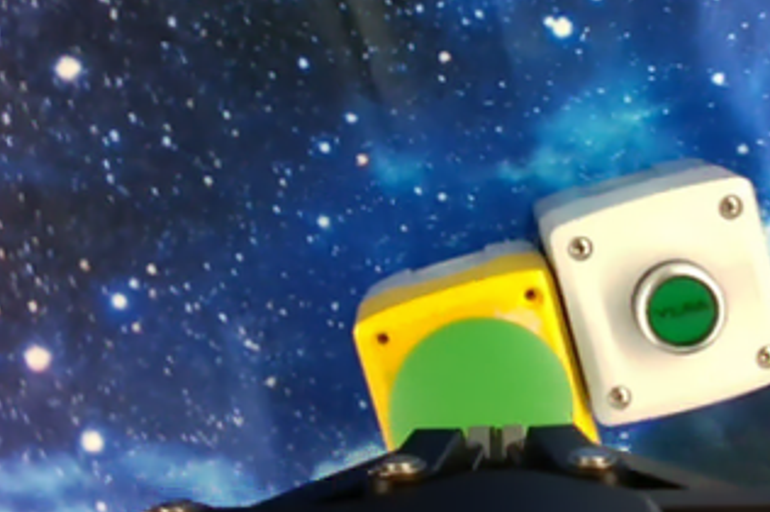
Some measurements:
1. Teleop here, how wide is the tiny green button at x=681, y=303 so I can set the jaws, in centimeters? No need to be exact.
2
